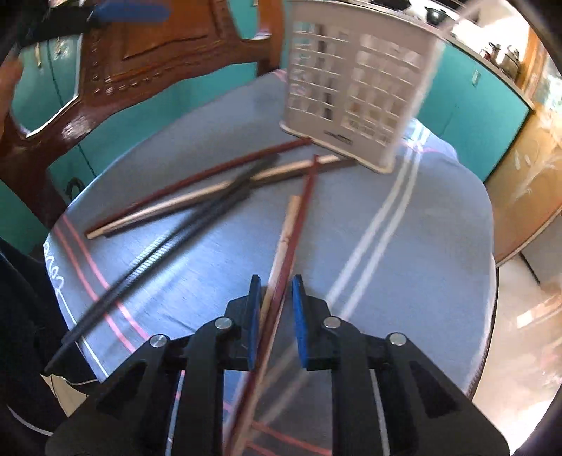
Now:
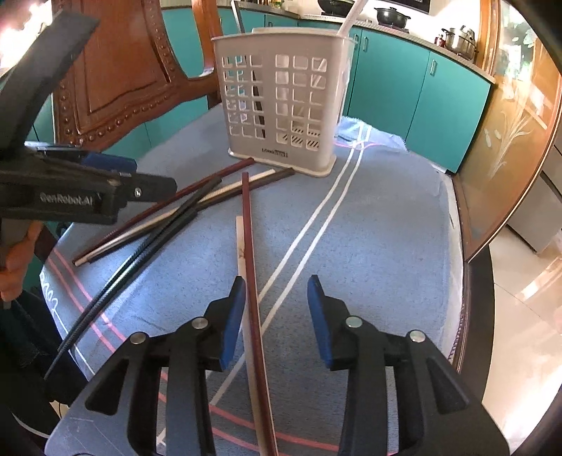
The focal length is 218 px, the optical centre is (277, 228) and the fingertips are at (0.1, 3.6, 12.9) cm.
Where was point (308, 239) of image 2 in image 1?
[372, 242]
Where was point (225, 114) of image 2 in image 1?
[287, 84]
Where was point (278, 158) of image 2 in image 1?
[341, 144]
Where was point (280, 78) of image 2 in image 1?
[364, 59]
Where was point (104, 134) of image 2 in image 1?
[138, 85]
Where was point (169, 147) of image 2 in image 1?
[213, 110]
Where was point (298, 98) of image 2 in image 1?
[379, 86]
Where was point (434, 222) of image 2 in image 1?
[482, 246]
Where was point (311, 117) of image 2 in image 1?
[390, 110]
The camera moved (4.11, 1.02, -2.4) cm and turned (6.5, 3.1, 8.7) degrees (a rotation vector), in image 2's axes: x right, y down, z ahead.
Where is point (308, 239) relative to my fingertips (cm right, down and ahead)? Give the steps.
Same point in image 1: (372, 242)
Lens distortion: too large to triangulate
Estimated depth: about 17.9 cm
Right of the camera = (x - centre x) * depth / focal length = (308 - 277) * 17.9 / 218 = 2.5 cm
Down from the camera = (y - centre y) * depth / focal length = (239 - 228) * 17.9 / 218 = 0.9 cm
From the fingertips = (right, down, depth) - fingertips = (2.5, 0.9, 17.9) - (0.1, 3.6, 12.9) = (2.4, -2.7, 5.0) cm
Between the fingers? no
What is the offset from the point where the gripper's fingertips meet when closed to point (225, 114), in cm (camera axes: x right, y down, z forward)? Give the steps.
Same point in image 1: (287, 84)
Lens distortion: too large to triangulate
Estimated depth: about 22.5 cm
Right of the camera: about -6.1 cm
Down from the camera: about -13.4 cm
From the fingertips = (right, down, depth) - fingertips = (-6.1, -13.4, 22.5) - (0.1, 3.6, 12.9) = (-6.2, -17.0, 9.6) cm
Between the fingers? no
